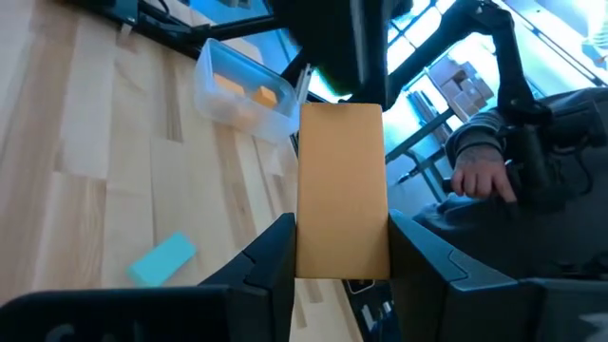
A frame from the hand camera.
What's the end-to-end length of the block at (x=343, y=207)? -> 5.9 cm
Can you tell whether the block at (x=343, y=207) is broader than 1.2 cm? Write 1 for yes and 0 for no. -> 1
